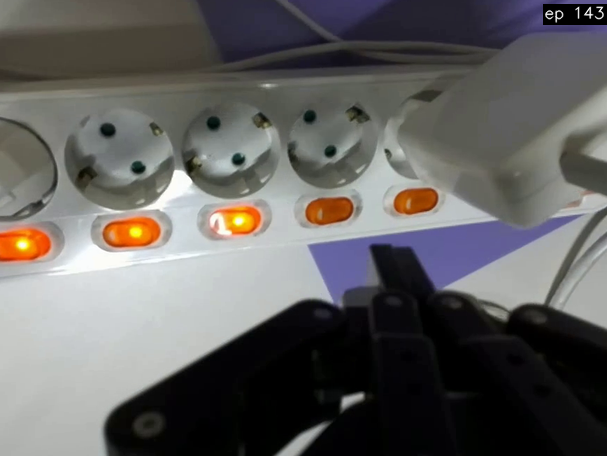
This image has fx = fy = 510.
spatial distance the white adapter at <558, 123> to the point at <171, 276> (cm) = 18.7
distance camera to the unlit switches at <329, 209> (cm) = 22.7
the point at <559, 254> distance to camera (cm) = 32.6
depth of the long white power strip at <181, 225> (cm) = 21.3
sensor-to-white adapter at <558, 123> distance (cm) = 15.2
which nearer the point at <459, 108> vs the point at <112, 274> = point at <459, 108>
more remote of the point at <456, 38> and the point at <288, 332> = point at <456, 38>
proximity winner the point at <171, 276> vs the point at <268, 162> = point at <268, 162>
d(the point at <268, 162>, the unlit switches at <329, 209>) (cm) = 3.4
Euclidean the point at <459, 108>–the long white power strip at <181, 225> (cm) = 11.9
